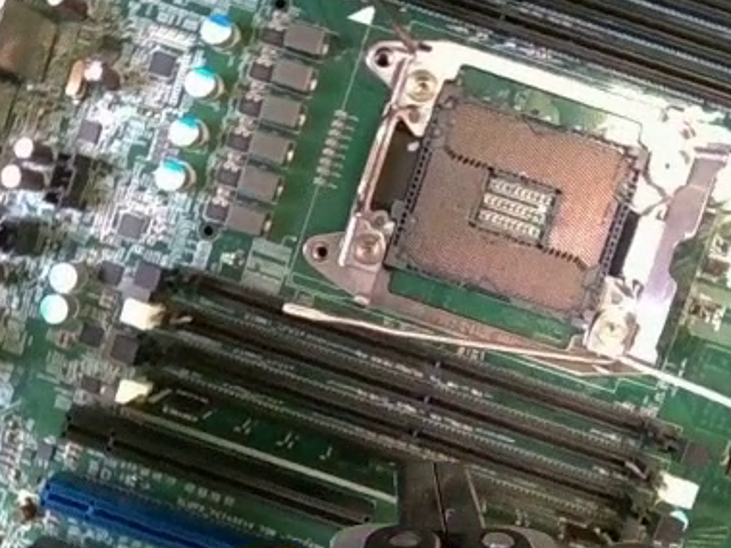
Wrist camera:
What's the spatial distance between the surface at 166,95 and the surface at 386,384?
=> 10.2 centimetres
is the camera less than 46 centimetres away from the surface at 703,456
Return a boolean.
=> true
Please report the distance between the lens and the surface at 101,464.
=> 22.0 centimetres
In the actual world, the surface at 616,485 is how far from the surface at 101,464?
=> 14.6 centimetres
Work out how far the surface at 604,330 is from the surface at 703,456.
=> 4.1 centimetres
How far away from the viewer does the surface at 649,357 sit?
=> 19.3 centimetres
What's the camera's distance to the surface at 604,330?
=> 20.5 centimetres
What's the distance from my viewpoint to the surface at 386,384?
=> 20.9 centimetres
